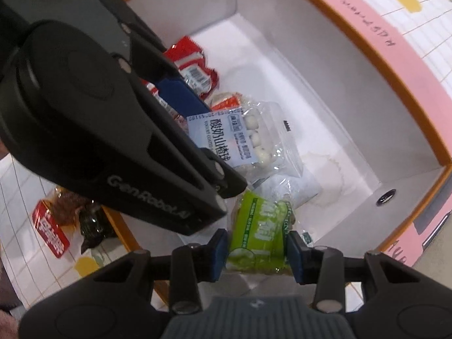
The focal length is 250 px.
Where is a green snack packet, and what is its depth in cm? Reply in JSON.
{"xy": [258, 236], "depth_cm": 13.1}
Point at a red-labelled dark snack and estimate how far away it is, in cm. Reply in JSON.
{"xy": [59, 223], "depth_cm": 19.9}
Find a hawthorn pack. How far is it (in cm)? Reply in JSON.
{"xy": [242, 140], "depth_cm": 16.5}
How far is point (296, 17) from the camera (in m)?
0.194
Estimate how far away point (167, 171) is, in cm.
7.0
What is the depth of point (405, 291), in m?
0.057
